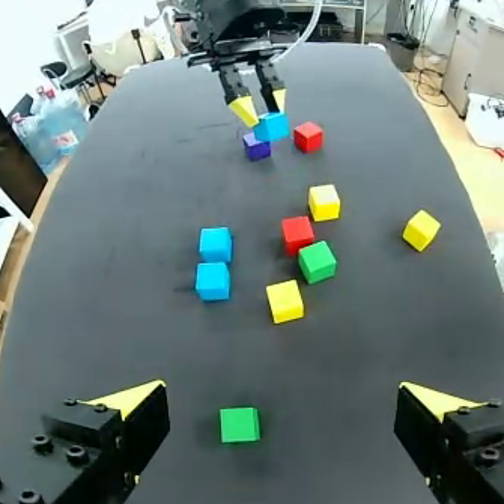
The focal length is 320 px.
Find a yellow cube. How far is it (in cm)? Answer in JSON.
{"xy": [285, 298], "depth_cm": 31.1}
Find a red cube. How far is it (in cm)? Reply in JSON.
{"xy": [298, 230], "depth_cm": 34.6}
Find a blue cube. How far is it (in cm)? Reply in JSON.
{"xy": [211, 273], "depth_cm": 32.9}
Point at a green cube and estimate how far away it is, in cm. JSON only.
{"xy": [318, 264], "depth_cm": 32.6}
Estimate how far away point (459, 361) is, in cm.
29.3
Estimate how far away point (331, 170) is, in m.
0.43
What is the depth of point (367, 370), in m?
0.30
